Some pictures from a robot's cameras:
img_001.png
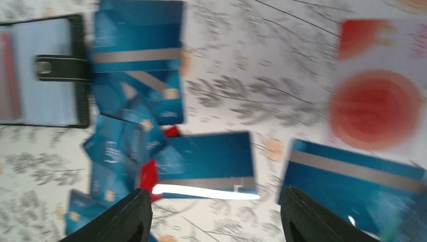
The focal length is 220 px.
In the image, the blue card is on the left.
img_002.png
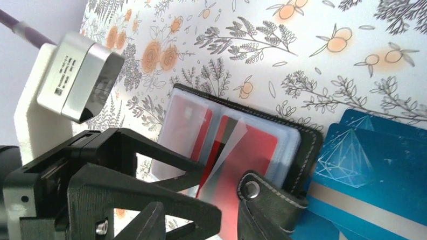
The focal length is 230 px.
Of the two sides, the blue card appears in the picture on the right.
